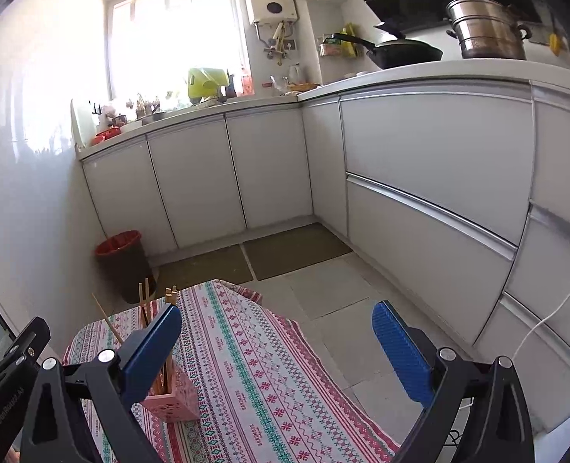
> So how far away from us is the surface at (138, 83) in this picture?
1274 mm
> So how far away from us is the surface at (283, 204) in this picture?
1345 mm
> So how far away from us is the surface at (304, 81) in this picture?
1476 mm
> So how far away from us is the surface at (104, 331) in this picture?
463 mm
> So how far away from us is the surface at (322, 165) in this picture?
1142 mm
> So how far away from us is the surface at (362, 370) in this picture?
582 mm
